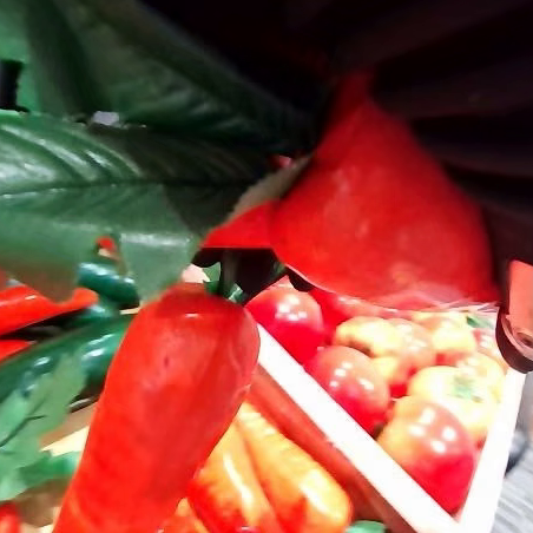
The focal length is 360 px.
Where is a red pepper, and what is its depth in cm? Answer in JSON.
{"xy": [181, 370], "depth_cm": 10.2}
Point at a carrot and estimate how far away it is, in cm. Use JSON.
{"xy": [311, 505], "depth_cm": 20.7}
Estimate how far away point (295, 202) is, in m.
0.079
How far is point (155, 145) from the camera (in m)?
0.070
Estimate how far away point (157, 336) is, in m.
0.103
